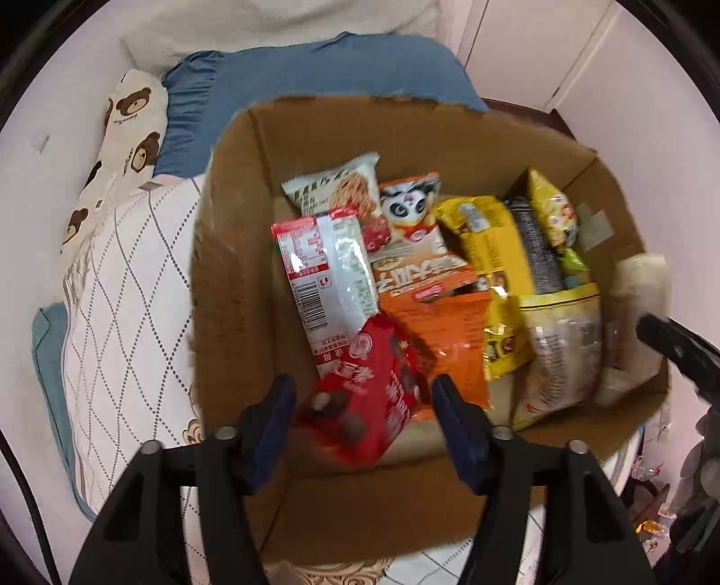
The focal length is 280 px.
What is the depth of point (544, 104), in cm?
132.6
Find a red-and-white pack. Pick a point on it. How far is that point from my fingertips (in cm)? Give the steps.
Where the fingertips would meet: pixel (361, 377), depth ≈ 13.1 cm
Red-and-white pack: pixel (323, 252), depth ≈ 18.6 cm
Ahead = object depth − fingertip depth = 18.6 − 13.1 = 5.5 cm
Right of the fingertips ≈ -2.6 cm
Down from the fingertips ≈ -7.1 cm
Total distance = √(ahead² + right² + down²) = √(5.5² + (-2.6)² + (-7.1)²) = 9.3 cm
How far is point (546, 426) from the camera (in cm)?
19.0
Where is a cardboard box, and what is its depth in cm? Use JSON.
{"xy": [318, 512], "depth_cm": 13.0}
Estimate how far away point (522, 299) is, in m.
0.19
